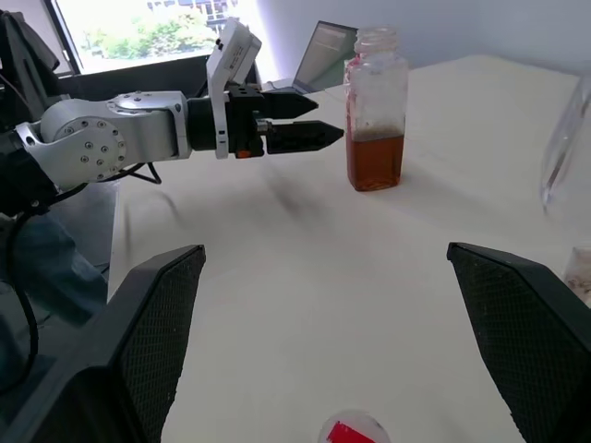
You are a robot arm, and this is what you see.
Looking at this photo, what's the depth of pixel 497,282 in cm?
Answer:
7.9 cm.
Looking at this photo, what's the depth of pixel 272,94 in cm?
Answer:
35.8 cm.
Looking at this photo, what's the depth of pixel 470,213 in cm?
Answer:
35.2 cm.
